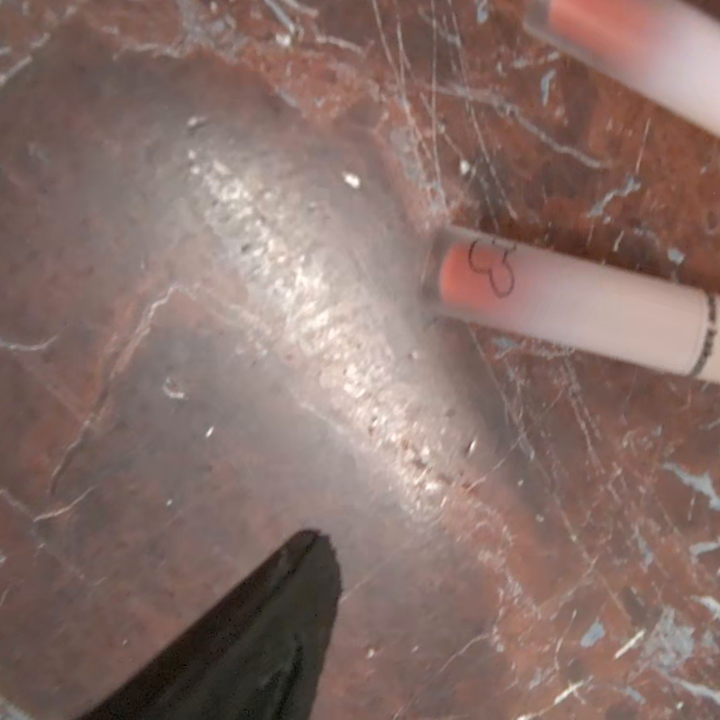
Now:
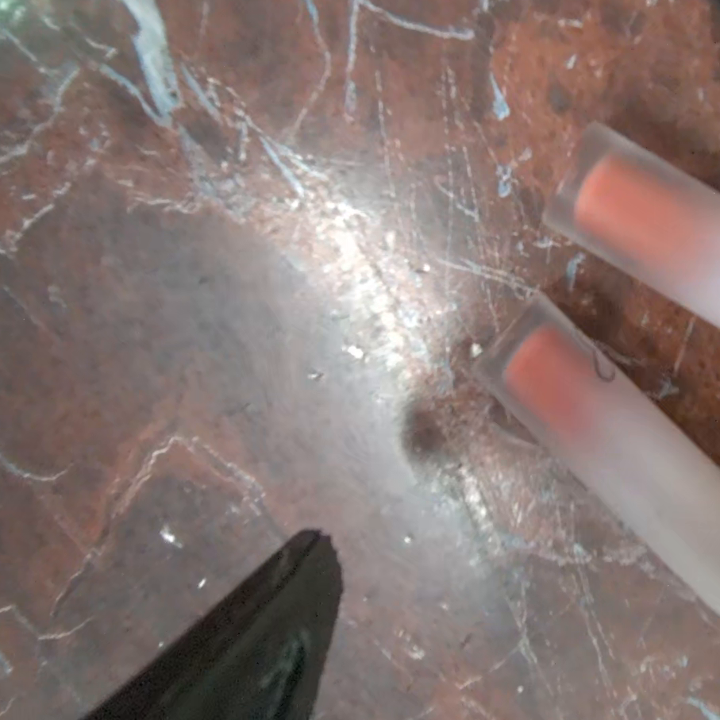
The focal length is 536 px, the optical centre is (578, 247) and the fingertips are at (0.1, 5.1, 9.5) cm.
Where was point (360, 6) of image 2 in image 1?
out of view
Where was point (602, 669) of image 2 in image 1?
[590, 450]
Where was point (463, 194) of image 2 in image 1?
[445, 21]
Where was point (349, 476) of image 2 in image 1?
[354, 304]
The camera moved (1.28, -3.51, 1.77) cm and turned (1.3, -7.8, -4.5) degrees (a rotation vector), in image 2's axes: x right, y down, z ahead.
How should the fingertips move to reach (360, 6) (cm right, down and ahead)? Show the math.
Same point in image 1: out of view, so can't triangulate
Depth by eye ≈ 9.8 cm
Right of the camera ≈ -4.0 cm
Down from the camera ≈ -4.1 cm
From the fingertips = (right, down, depth) − fingertips = (-4.0, -4.1, 9.8) − (0.1, 5.1, 9.5) = (-4.1, -9.2, 0.3) cm
Between the fingers? no
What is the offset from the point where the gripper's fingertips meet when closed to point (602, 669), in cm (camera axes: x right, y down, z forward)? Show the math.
Same point in image 1: (590, 450)
Lens distortion: small
Corrected for the turn = (590, 450) rotated by (-1.3, 7.8, 4.5) degrees = (647, 469)
Parallax in y = 469 − 669 = -200 px
Pixels from centre = 469 − 247 = 222 px
Depth = (focal length × move down − pixels from centre × move ahead) / parallax = (536 × (-3.51) − 222 × 1.77) / (-200) = (-1881.36 − 392.94) / (-200) = -2274.3 / (-200) = 11.4 cm
Right of the camera ≈ 0.5 cm
Down from the camera ≈ 8.4 cm
From the fingertips = (right, down, depth) − fingertips = (0.5, 8.4, 11.4) − (0.1, 5.1, 9.5) = (0.4, 3.3, 1.9) cm
Between the fingers? no
